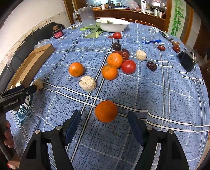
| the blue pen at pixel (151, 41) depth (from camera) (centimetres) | 23.0 |
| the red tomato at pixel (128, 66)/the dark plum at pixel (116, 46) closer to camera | red tomato |
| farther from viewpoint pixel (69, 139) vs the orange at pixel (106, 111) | orange at pixel (106, 111) |
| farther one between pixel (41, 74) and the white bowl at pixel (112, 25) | white bowl at pixel (112, 25) |
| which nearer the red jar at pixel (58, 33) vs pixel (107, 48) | pixel (107, 48) |
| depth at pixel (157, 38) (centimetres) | 25.3 |
